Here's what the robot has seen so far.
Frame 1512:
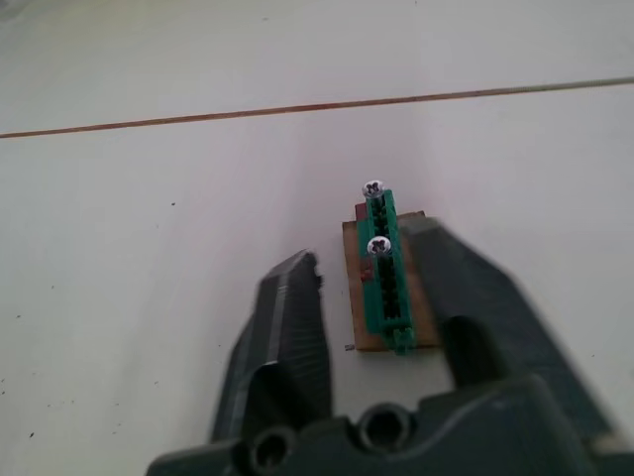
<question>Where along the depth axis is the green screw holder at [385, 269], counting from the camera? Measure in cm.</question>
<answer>~9.3 centimetres.</answer>
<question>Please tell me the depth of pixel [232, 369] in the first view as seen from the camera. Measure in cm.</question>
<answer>~7.2 centimetres.</answer>
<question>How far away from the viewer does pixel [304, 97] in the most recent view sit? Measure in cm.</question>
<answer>~15.6 centimetres.</answer>
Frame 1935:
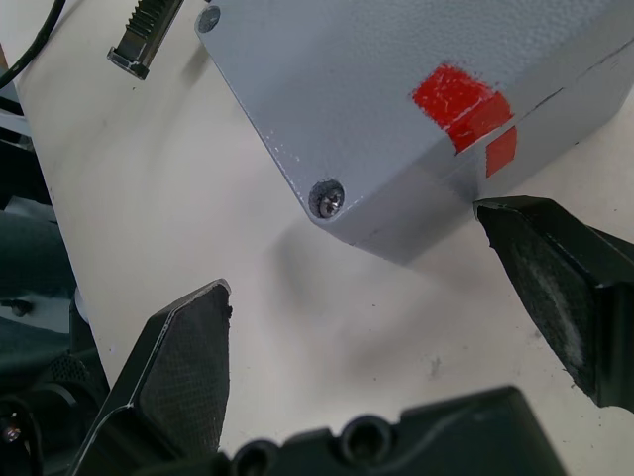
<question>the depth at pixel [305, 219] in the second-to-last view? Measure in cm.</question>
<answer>~12.5 centimetres.</answer>
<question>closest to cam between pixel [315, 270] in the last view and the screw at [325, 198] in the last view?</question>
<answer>The screw at [325, 198] in the last view.</answer>
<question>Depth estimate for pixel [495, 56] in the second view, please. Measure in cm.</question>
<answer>~6.2 centimetres.</answer>
